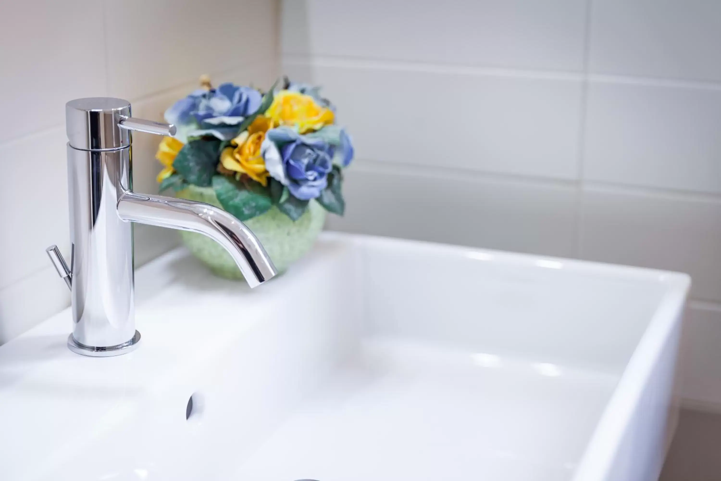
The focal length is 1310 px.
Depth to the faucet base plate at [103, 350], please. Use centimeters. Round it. Around 93 centimeters.
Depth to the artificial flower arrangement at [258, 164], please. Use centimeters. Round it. Around 102 centimeters.
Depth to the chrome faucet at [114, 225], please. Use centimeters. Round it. Around 91 centimeters.
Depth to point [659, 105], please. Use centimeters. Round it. Around 117 centimeters.
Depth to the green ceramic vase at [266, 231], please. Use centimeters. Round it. Around 104 centimeters.
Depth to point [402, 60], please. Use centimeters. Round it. Around 125 centimeters.
